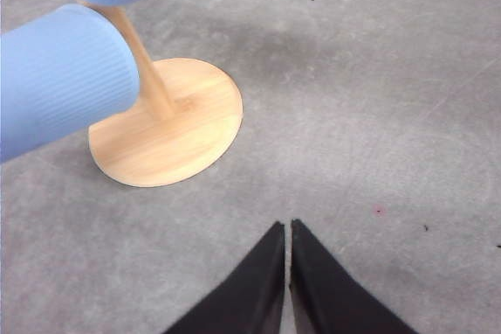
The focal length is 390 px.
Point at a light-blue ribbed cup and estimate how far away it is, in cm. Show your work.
Pixel: (68, 64)
Edge pixels: (30, 22), (76, 130)
Size in pixels = sqrt((76 - 30)^2 + (130 - 22)^2) = 117 px
Real size ≈ 6.9 cm
Depth = focal length * real size / size in pixels = 390 * 6.9 / 117 = 23.0 cm
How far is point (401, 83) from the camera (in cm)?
38.7
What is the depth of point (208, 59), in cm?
43.5
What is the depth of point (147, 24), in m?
0.48
